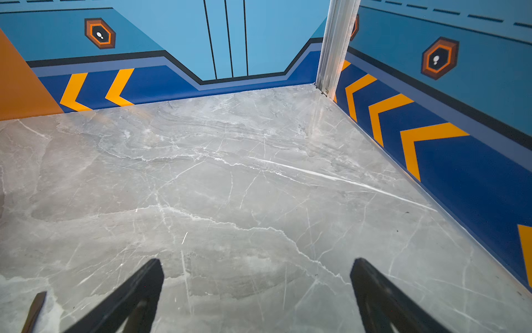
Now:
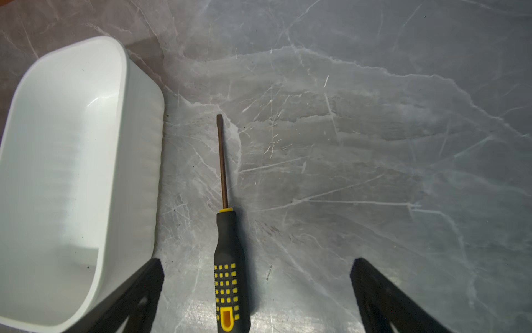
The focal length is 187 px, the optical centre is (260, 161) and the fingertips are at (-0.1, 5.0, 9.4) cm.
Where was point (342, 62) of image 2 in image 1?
[201, 218]
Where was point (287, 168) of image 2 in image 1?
out of view
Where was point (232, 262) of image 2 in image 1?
out of view
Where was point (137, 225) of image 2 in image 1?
out of view
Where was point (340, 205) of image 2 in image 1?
out of view
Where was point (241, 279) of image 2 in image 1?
out of view
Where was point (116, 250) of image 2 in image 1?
out of view
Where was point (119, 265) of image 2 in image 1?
out of view
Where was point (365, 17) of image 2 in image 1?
[220, 183]
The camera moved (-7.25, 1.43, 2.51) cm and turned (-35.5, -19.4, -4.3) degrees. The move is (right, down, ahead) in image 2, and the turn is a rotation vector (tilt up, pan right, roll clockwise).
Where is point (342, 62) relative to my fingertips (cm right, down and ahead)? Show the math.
In image 1: (201, 218)
Lens distortion: small
Corrected for the turn = (201, 218) rotated by (35.5, 19.4, 4.3) degrees = (268, 95)
Parallax in x = 268 − 342 = -74 px
Pixels from centre = 268 − 260 = 8 px
Depth = (focal length × move right − pixels from centre × move ahead) ÷ parallax = (187 × (-7.25) − 8 × 2.51) ÷ (-74) = (-1355.75 − 20.08) ÷ (-74) = -1375.83 ÷ (-74) = 18.6 cm
Right of the camera ≈ 8.2 cm
Down from the camera ≈ -9.2 cm
Offset = (right, down, depth) − fingertips = (8.2, -9.2, 18.6) − (-0.1, 5.0, 9.4) = (8.3, -14.2, 9.2) cm
Between the fingers? no
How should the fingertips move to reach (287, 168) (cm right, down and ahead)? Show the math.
In image 1: out of view, so can't triangulate
Depth ≈ 18.0 cm
Right of the camera = (x − centre x) × depth ÷ focal length = (287 − 260) × 18.0 ÷ 187 = 2.6 cm
Down from the camera = (y − centre y) × depth ÷ focal length = (168 − 161) × 18.0 ÷ 187 = 0.7 cm
Offset = (right, down, depth) − fingertips = (2.6, 0.7, 18.0) − (-0.1, 5.0, 9.4) = (2.7, -4.3, 8.6) cm
Between the fingers? no
